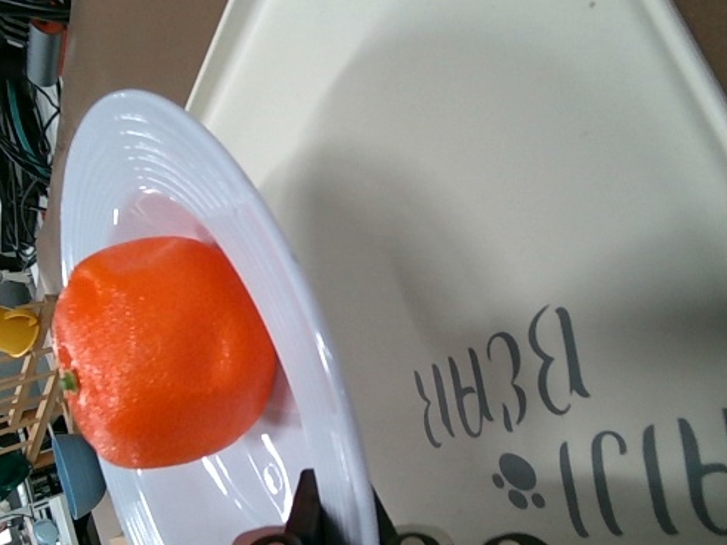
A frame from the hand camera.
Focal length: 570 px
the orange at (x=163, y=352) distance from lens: 15.5 cm
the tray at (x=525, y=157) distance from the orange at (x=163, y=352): 11.4 cm
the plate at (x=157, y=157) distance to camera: 16.2 cm
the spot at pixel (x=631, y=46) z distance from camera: 13.3 cm
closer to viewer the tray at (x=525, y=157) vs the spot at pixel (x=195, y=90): the tray at (x=525, y=157)
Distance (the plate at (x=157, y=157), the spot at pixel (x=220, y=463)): 13.5 cm
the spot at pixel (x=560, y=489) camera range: 17.1 cm
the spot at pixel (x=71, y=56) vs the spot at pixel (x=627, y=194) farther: the spot at pixel (x=71, y=56)
